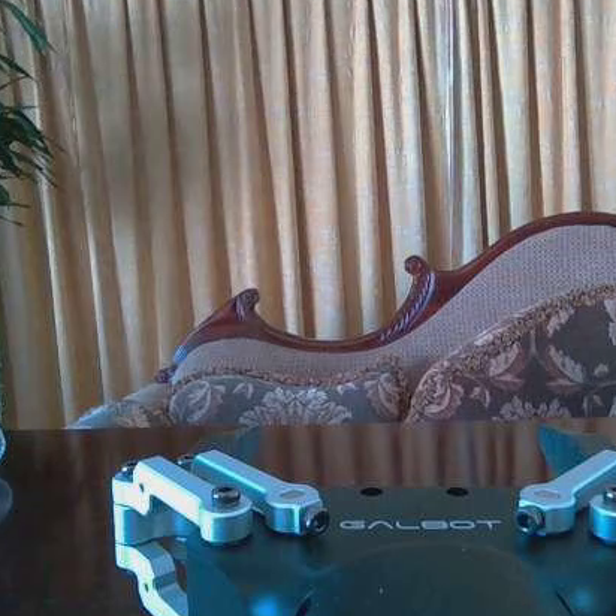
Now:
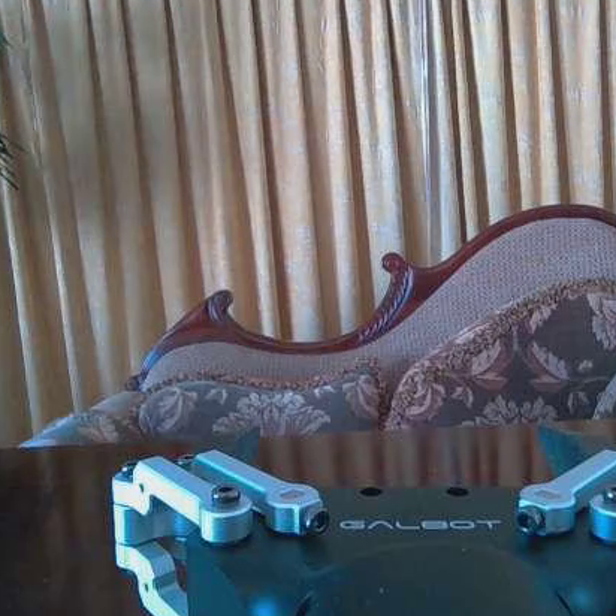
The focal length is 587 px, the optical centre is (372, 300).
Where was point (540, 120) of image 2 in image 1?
[563, 127]
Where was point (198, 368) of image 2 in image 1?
[225, 363]
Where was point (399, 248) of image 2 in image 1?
[422, 251]
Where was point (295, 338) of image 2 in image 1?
[318, 336]
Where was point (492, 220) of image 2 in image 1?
[513, 226]
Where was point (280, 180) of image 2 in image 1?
[307, 182]
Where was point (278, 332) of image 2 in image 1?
[302, 330]
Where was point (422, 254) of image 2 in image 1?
[444, 258]
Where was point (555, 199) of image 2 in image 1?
[576, 206]
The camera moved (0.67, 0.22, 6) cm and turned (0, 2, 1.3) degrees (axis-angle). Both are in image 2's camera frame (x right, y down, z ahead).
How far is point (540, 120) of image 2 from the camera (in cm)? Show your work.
Match in image 1: (563, 127)
Lens distortion: small
With the camera's turn undone = (563, 127) rotated by (0, -2, -1.3) degrees = (537, 125)
Disparity in y = 125 - 120 = 5 px, too small to triangulate
Depth ≈ 229.4 cm
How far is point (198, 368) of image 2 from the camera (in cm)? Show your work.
Match in image 1: (225, 363)
Lens distortion: small
With the camera's turn undone = (225, 363) rotated by (0, -2, -1.3) degrees = (205, 367)
Disparity in x = 205 - 198 = 7 px, too small to triangulate
Depth ≈ 178.1 cm
